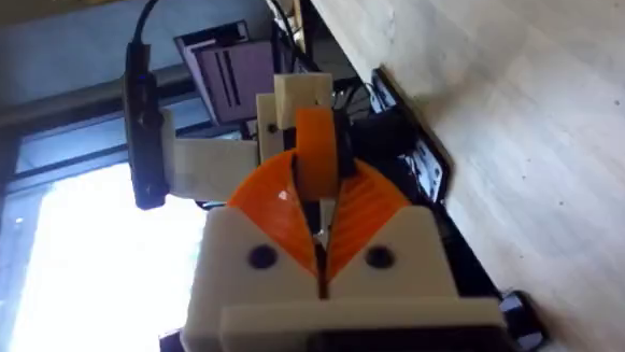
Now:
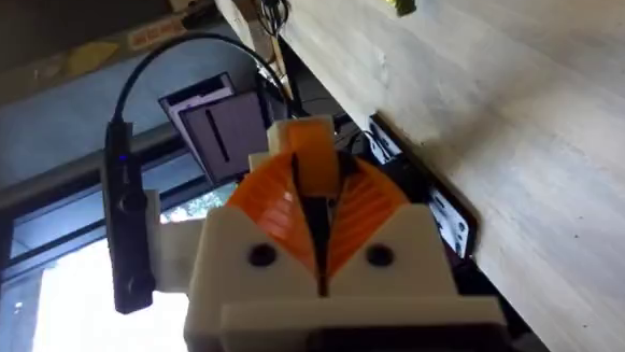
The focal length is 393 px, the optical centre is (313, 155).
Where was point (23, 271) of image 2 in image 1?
[27, 187]
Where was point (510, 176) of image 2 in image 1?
[482, 127]
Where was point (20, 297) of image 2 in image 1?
[23, 211]
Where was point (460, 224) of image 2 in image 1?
[436, 170]
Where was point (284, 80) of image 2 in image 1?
[299, 34]
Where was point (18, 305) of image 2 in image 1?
[19, 220]
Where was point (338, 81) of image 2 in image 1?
[350, 34]
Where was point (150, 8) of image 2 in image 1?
out of view
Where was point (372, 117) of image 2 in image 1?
[375, 71]
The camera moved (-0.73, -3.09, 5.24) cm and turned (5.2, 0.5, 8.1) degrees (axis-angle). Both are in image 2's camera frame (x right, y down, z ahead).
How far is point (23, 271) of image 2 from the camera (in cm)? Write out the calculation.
Match in image 1: (27, 187)
Lens distortion: small
Corrected for the turn = (27, 187) rotated by (-5.2, -0.5, -8.1) degrees = (27, 265)
Disparity in y = 265 − 271 = -6 px, too small to triangulate
Depth ≈ 305.1 cm
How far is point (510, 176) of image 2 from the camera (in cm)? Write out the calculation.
Match in image 1: (482, 127)
Lens distortion: small
Corrected for the turn = (482, 127) rotated by (-5.2, -0.5, -8.1) degrees = (474, 140)
Disparity in x = 474 − 510 = -36 px
Pixels from centre = 474 − 313 = 161 px
Depth = (focal length × move right − pixels from centre × move ahead) / disparity = (393 × (-0.73) − 161 × 5.24) / (-36) = (-286.89 − 843.64) / (-36) = -1130.53 / (-36) = 31.4 cm
